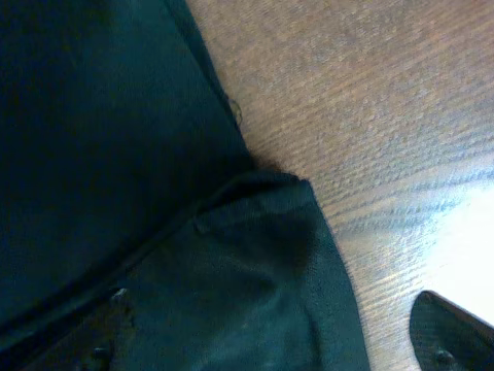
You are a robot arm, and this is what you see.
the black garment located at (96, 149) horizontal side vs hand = left
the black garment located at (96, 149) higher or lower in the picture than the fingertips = higher
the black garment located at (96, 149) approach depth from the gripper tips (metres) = 0.085
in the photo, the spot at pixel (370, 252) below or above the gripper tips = above
